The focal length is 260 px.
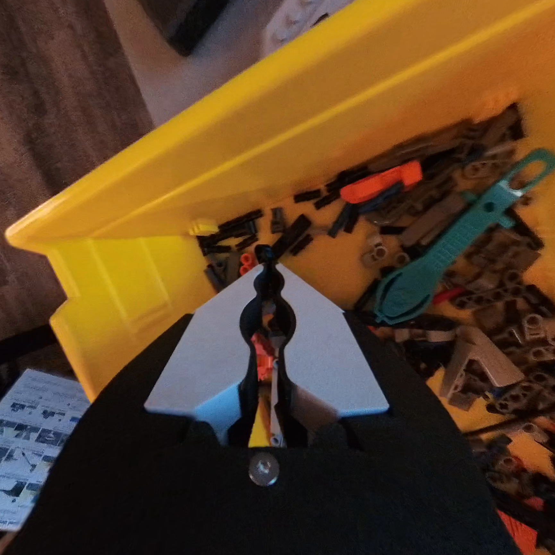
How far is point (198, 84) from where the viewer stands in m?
0.16

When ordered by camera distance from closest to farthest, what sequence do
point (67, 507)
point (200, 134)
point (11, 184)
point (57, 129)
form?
1. point (67, 507)
2. point (200, 134)
3. point (57, 129)
4. point (11, 184)

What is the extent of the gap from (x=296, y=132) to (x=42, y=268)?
1617 millimetres

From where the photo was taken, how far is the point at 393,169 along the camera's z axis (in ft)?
0.44

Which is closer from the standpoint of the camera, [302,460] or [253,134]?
[302,460]

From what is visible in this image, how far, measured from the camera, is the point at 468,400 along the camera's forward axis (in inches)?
6.08

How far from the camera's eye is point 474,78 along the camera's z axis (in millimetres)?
89

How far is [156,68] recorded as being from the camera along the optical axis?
0.17m

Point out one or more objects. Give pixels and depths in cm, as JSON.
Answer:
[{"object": "small black pin", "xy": [265, 252], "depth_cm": 16.3}, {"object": "printed sheet", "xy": [14, 447], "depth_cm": 74.0}]

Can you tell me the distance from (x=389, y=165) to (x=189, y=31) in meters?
0.13

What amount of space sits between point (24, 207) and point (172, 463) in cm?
164.2

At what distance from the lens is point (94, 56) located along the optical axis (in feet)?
3.06

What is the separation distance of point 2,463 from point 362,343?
45.26 inches

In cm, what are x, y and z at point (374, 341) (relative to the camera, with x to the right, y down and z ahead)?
(3.1, 2.1, 8.3)

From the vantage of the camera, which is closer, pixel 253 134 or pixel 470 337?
pixel 253 134

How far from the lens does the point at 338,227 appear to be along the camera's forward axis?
15.2cm

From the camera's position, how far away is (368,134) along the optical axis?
107mm

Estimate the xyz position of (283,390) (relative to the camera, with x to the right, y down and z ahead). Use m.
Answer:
(0.002, 0.032, 0.072)
